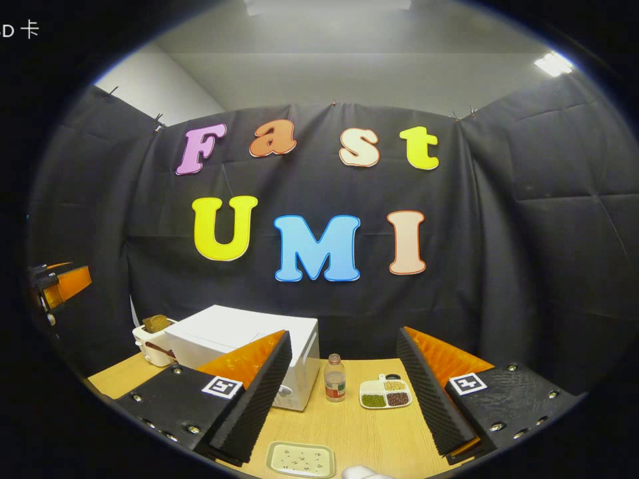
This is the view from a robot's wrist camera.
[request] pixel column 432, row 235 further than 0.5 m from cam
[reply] Yes.
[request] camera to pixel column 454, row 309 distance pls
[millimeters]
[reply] About 756 mm from the camera.
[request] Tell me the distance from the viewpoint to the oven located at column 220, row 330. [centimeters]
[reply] Close to 50.3 cm.
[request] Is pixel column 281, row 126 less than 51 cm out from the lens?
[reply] No.
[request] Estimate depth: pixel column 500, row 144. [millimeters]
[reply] I'd estimate 551 mm.
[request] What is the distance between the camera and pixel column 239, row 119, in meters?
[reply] About 0.892 m from the camera.
